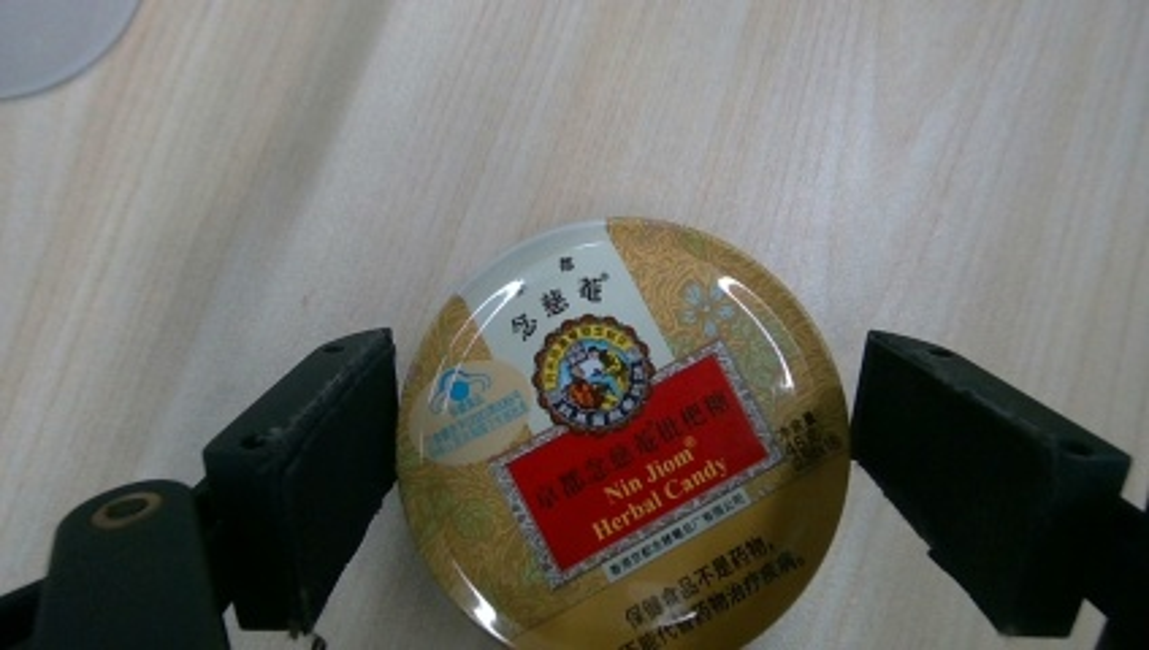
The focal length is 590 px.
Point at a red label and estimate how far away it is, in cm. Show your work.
Location: (600, 486)
Edge pixels: (534, 517), (740, 407)
Apparent size = sqrt((740 - 534)^2 + (517 - 407)^2) = 234 px
True size ≈ 3.6 cm
Depth = focal length * true size / apparent size = 590 * 3.6 / 234 = 9.1 cm
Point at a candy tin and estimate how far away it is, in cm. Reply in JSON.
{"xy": [624, 429], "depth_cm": 9.0}
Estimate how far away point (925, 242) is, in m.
0.121
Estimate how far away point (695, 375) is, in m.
0.091
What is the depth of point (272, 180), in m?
0.115
